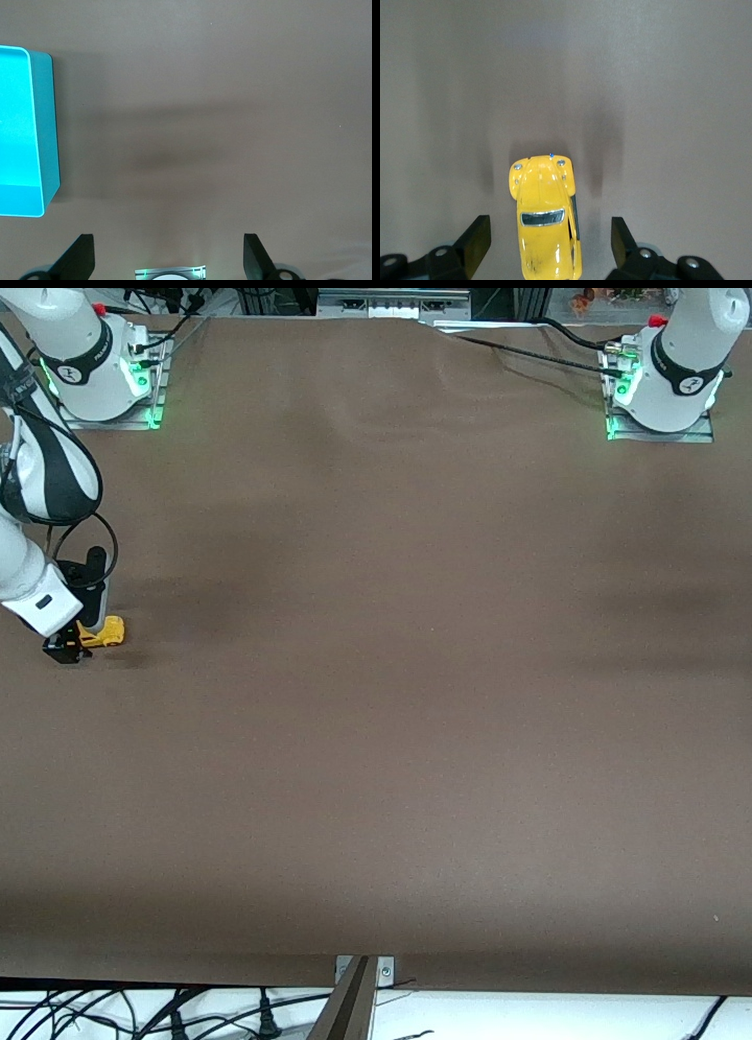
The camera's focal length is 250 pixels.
the bin at <43, 145> forward offset from the fingertips along the gripper's pointing direction: 318 mm
left or right from the fingertips to the bin at <43, 145>: Left
Up/down to aim the fingers at the bin at <43, 145> (camera frame): Up
